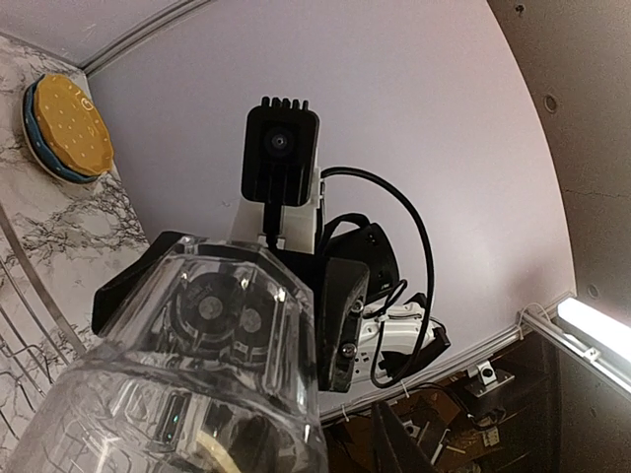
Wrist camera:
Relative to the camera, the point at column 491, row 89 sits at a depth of 64.1 cm.
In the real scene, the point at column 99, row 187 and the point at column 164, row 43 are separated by 35.8 cm, point to point.
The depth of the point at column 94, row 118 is 47.2 cm.
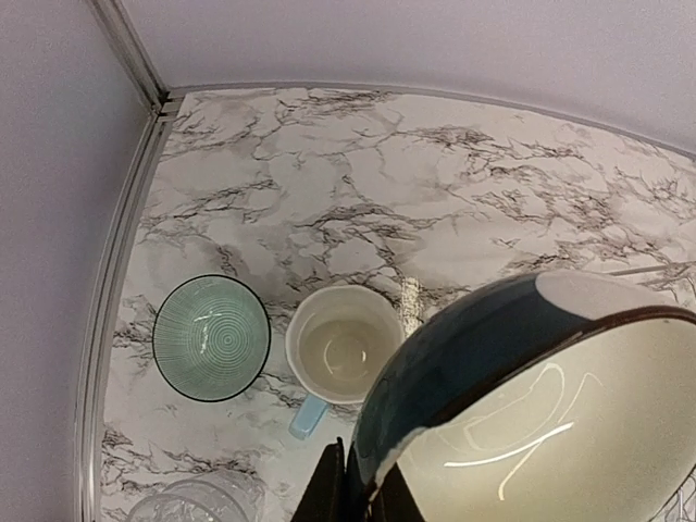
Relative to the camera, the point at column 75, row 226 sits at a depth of 35.2 cm.
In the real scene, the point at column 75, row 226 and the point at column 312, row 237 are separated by 29.4 cm, point to point.
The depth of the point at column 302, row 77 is 46.9 cm.
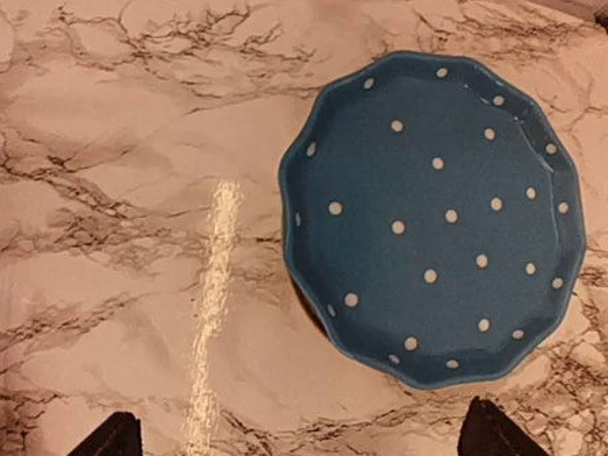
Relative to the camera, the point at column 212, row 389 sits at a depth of 26.9 cm.
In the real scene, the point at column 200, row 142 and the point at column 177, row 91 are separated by 4.0 cm, point to point.
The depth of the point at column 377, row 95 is 26.7 cm.
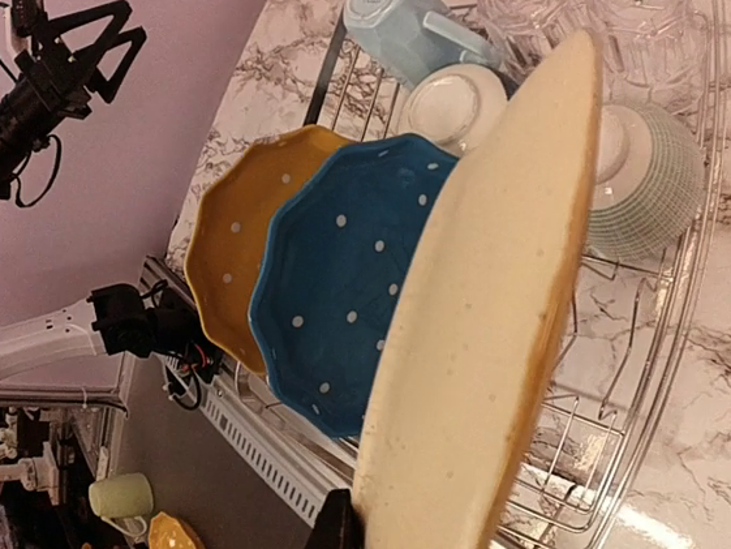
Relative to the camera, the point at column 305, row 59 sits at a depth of 55.5 cm.
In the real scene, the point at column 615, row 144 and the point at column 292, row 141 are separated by 21.6 cm, point to point.
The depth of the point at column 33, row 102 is 28.7 cm.
